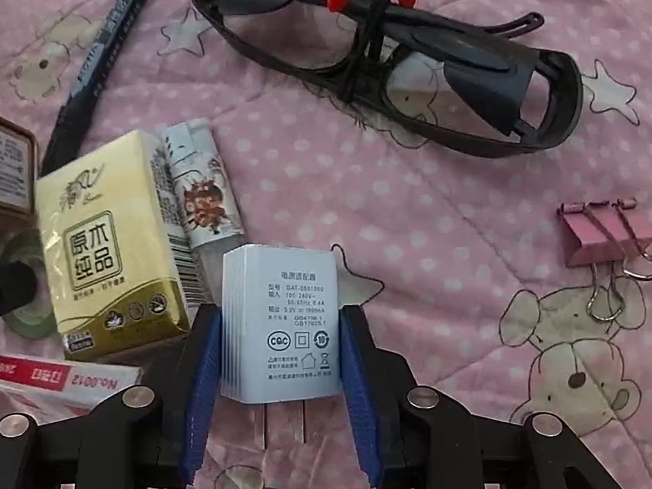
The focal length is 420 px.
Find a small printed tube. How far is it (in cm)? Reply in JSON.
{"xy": [206, 193], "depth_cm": 14.5}
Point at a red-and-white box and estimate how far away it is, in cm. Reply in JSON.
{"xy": [63, 377], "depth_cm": 11.8}
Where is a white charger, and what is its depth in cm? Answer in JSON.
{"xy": [282, 302], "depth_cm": 10.9}
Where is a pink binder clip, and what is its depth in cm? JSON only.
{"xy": [603, 234], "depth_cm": 10.9}
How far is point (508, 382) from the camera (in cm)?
11.2
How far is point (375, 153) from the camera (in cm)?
14.0
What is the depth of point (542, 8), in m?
0.133
